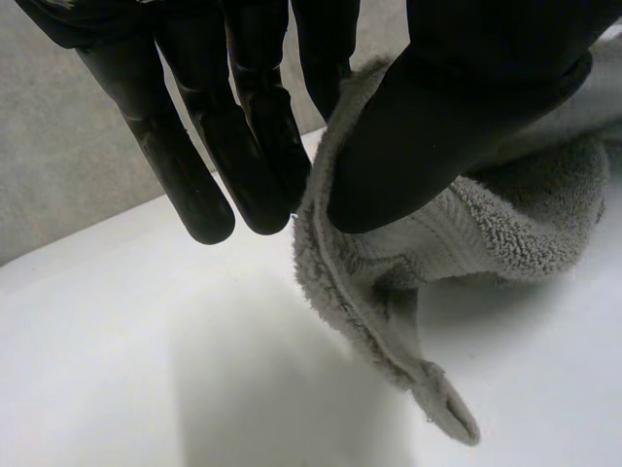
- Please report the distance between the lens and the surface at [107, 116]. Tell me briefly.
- Seen from the camera, the surface at [107, 116] lies at a depth of 58.3 centimeters.
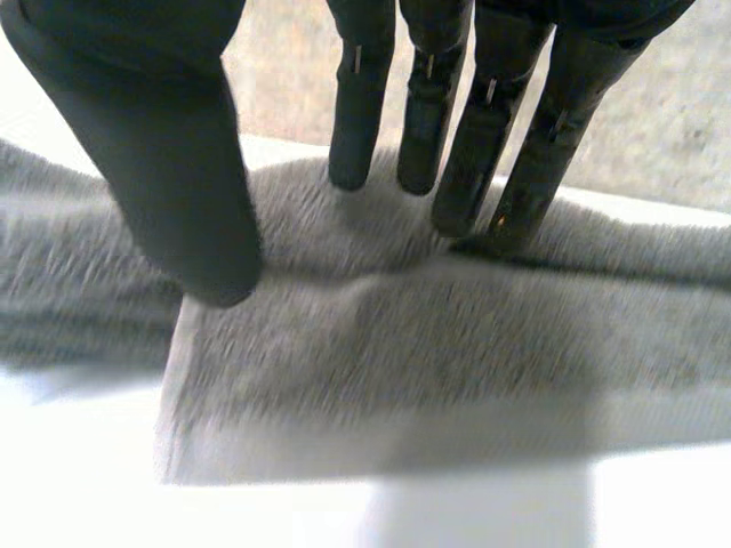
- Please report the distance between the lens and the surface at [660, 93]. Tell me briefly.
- Seen from the camera, the surface at [660, 93] lies at a depth of 46.7 centimeters.
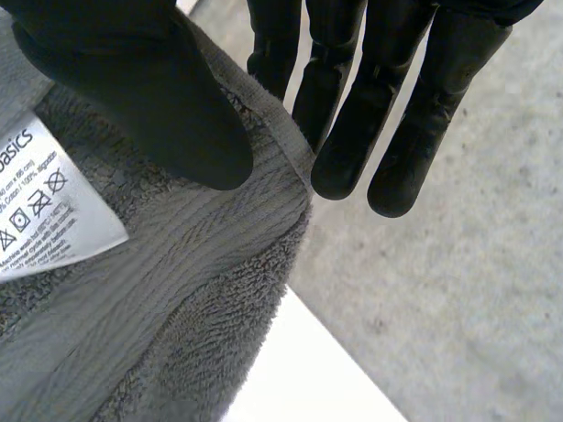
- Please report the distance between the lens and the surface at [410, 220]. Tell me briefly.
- Seen from the camera, the surface at [410, 220] lies at a depth of 59.6 centimeters.
